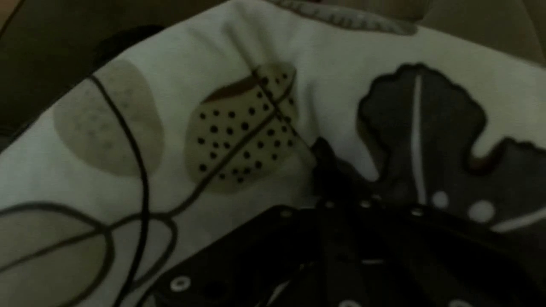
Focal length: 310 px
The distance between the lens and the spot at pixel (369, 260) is 0.101 metres.
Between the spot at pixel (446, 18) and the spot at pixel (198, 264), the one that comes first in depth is the spot at pixel (198, 264).
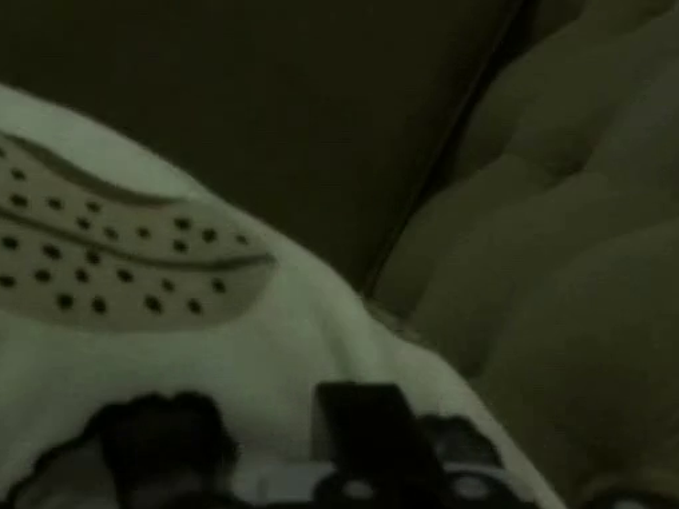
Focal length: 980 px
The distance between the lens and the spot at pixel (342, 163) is 0.669 metres.
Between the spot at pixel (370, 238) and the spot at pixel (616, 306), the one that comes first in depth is the spot at pixel (616, 306).
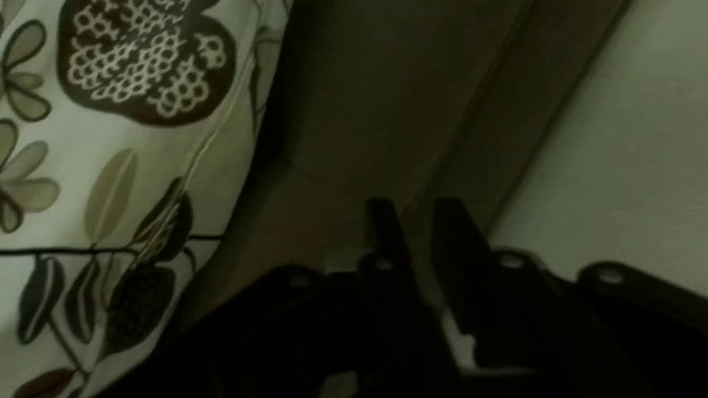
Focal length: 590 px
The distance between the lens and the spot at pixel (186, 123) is 0.292 metres.
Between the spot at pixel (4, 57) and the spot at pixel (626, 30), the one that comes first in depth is the spot at pixel (4, 57).
